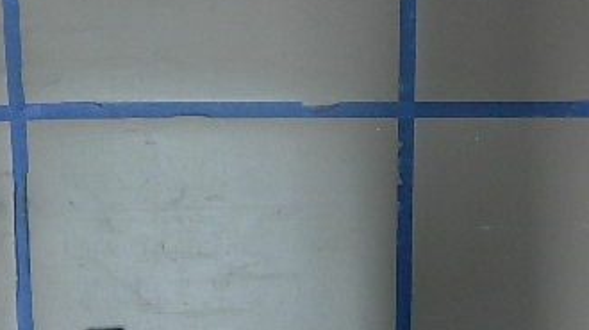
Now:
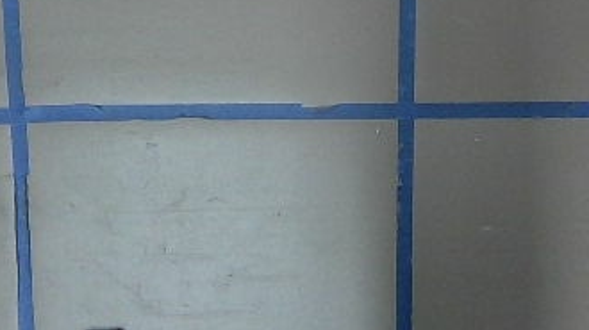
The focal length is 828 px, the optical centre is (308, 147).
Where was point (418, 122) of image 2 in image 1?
[419, 121]
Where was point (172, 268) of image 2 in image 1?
[171, 266]
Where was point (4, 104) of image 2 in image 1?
[4, 101]
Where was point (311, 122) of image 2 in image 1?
[311, 120]
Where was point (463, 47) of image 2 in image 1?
[463, 46]
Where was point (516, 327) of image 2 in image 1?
[516, 327]
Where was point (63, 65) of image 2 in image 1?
[63, 62]
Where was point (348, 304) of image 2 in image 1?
[348, 303]
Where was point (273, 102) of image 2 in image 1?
[273, 101]
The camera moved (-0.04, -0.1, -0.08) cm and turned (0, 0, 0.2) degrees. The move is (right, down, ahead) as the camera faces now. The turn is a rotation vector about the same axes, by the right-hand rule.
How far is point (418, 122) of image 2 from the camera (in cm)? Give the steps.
Match in image 1: (419, 121)
Lens distortion: small
With the camera's turn undone = (419, 121) rotated by (0, 0, -0.2) degrees = (419, 121)
Shift in x = 419 − 418 = 1 px, too small to triangulate
Estimated depth ≈ 50.8 cm
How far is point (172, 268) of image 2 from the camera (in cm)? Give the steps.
Match in image 1: (171, 266)
Lens distortion: small
With the camera's turn undone = (171, 266) rotated by (0, 0, -0.2) degrees = (171, 266)
Shift in y = 266 − 268 = -2 px, too small to triangulate
Estimated depth ≈ 51.6 cm
